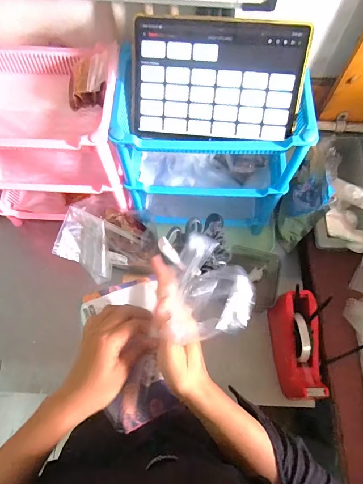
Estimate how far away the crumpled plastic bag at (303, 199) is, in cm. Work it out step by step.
Endpoints: (326, 167), (280, 245)
Real size ≈ 19.1 cm
Apparent size = √((326 − 280)² + (245 − 167)²) = 91 px
Focal length ≈ 320 px
Depth = focal length × real size / apparent size = 320 × 19.1 / 91 = 67.2 cm
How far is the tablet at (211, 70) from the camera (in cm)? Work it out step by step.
Endpoints: (132, 78), (305, 78)
Real size ≈ 26.4 cm
Apparent size = 305 − 132 = 173 px
Depth = focal length × real size / apparent size = 320 × 26.4 / 173 = 48.8 cm
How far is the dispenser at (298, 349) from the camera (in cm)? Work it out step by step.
Endpoints: (297, 285), (310, 399)
Real size ≈ 22.6 cm
Apparent size = √((310 − 297)² + (399 − 285)²) = 115 px
Depth = focal length × real size / apparent size = 320 × 22.6 / 115 = 62.9 cm
